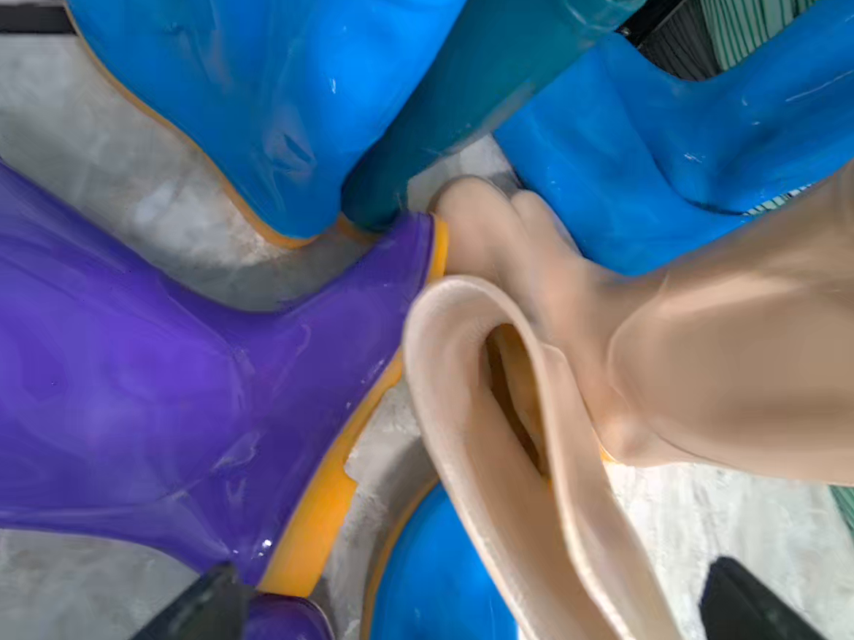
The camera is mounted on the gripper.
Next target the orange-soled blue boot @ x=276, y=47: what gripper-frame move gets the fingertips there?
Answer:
0.085 m to the left / 0.082 m up / 0.172 m forward
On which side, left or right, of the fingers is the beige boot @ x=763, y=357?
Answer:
right
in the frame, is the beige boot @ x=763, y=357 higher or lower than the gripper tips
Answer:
higher
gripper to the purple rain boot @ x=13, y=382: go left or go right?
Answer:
left
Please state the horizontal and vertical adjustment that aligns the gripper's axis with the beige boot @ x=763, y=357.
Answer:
0.161 m to the right / 0.064 m down
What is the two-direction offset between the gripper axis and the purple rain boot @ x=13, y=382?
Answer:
0.231 m to the left / 0.059 m down
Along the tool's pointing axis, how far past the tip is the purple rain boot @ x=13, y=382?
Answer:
about 0.139 m
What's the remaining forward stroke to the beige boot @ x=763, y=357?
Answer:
about 0.166 m
